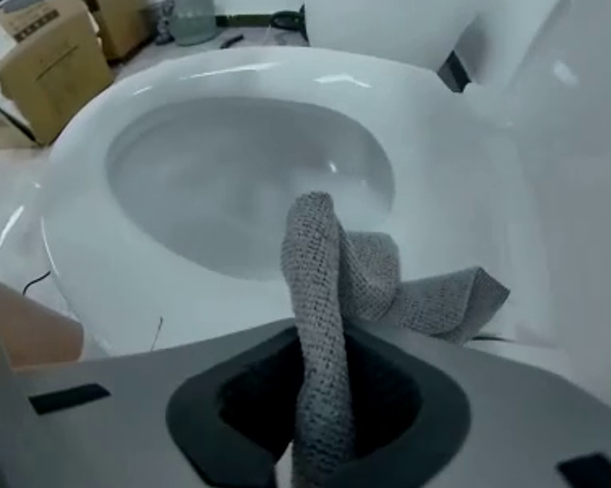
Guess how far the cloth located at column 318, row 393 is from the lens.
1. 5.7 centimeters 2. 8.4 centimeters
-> 2
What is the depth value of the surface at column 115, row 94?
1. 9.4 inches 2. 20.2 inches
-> 1
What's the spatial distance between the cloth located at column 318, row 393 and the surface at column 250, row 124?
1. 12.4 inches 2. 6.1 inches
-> 1
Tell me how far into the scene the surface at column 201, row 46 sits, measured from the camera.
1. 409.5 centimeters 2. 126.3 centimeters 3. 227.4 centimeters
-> 2
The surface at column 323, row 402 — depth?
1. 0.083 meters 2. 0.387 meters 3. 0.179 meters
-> 1
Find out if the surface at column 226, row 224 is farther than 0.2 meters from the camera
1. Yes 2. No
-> 1
